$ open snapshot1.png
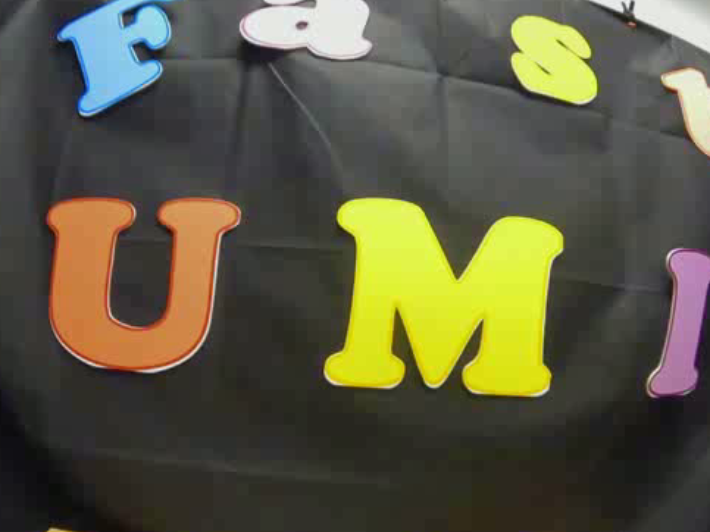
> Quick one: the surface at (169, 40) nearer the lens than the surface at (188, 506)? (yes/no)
no
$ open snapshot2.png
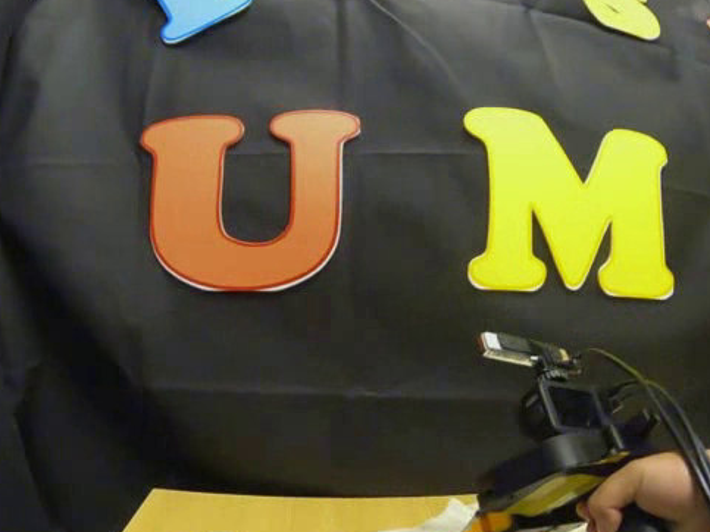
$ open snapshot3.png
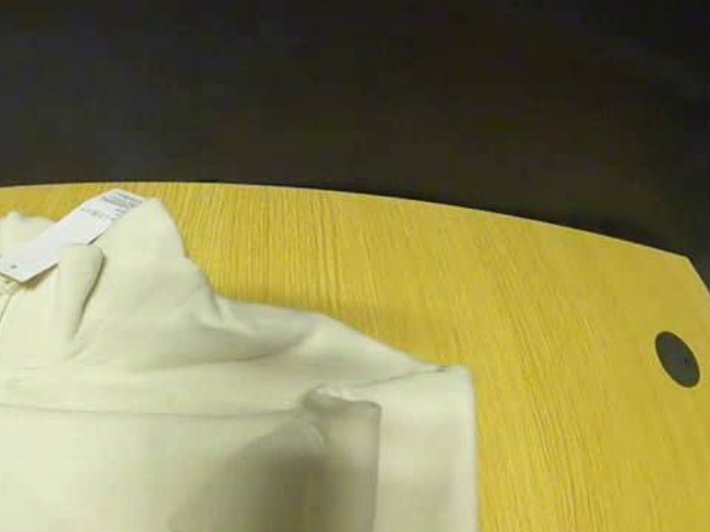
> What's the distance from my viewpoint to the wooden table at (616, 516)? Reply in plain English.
Estimated at 22.1 cm.
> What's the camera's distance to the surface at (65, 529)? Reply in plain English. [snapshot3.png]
That's 13.7 cm.
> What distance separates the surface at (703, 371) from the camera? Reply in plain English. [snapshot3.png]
33.8 cm from the camera.
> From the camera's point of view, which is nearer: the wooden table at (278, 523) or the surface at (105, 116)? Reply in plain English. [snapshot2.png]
The nearer one is the wooden table at (278, 523).
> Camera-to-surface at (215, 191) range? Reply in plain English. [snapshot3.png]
35.3 cm, roughly.
